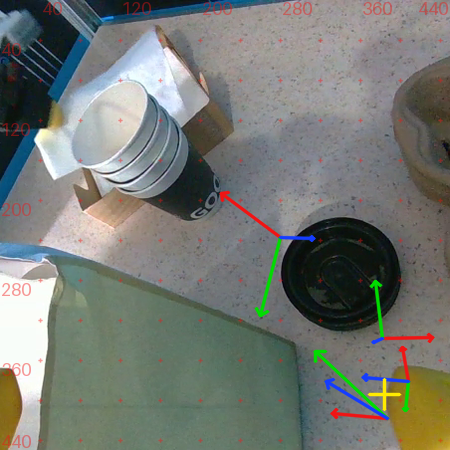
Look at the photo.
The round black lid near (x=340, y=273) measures 0.090 m across.
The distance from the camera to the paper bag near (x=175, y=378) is 0.183 m.
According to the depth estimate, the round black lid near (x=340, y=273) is 0.323 m from the camera.
